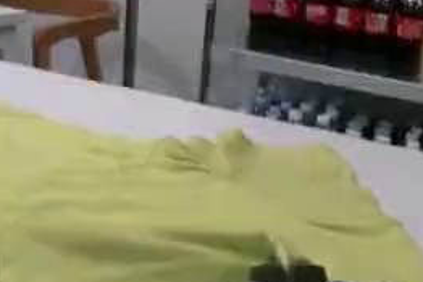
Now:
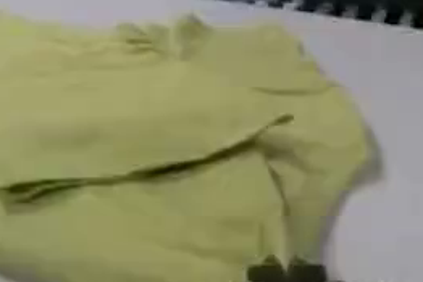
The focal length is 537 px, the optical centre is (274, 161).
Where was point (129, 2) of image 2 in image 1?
[165, 112]
